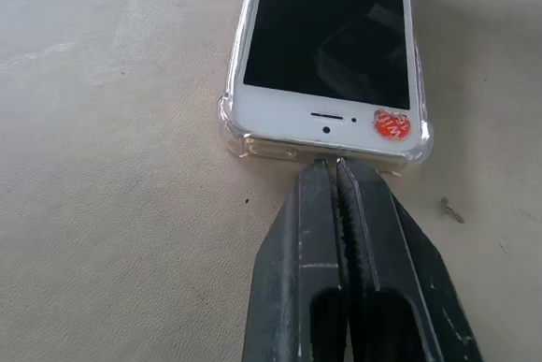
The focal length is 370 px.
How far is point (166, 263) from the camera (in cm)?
8.9
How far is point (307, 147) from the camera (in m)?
0.102
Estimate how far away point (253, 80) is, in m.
0.109
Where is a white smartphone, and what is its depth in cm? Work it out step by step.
Pixel: (327, 36)
Edge pixels: (232, 50), (418, 50)
Size in pixels = 418 − 232 = 186 px
Actual size ≈ 6.2 cm
Distance from the camera = focal length × actual size ÷ size in pixels = 370 × 6.2 ÷ 186 = 12.3 cm
